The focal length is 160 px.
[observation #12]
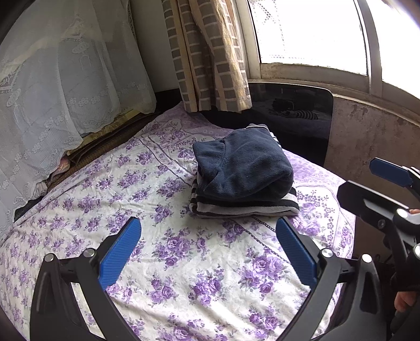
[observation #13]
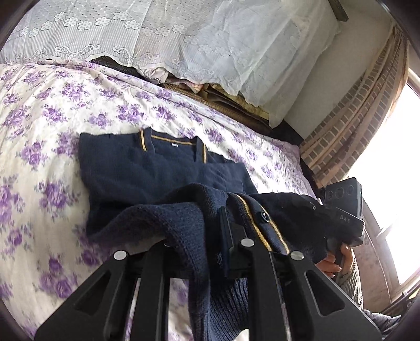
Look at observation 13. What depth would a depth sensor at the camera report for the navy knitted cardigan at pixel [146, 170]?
25.0 centimetres
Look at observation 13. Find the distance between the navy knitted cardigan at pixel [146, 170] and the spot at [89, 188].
10.3 centimetres
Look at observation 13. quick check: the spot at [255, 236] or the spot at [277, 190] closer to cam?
the spot at [255, 236]
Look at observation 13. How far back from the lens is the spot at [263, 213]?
16.6 centimetres
